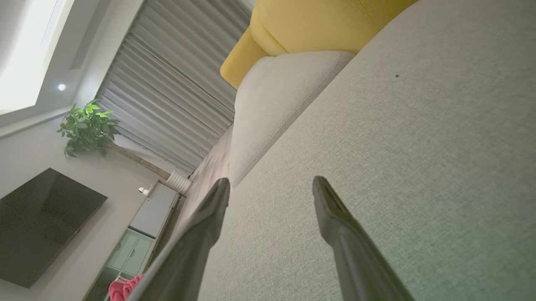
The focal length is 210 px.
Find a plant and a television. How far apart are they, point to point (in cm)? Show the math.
Plant: at (85, 129), depth ~ 281.1 cm
Television: at (37, 226), depth ~ 184.6 cm
Difference across the image ~ 115.7 cm
Depth difference = 281.1 - 184.6 = 96.5 cm
Distance = sqrt(difference across the image**2 + depth difference**2) = sqrt(115.7**2 + 96.5**2) = 150.7 cm
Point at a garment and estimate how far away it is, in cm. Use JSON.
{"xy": [123, 288], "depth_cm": 51.7}
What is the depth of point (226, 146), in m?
2.986
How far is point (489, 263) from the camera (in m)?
0.104
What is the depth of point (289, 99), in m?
0.617
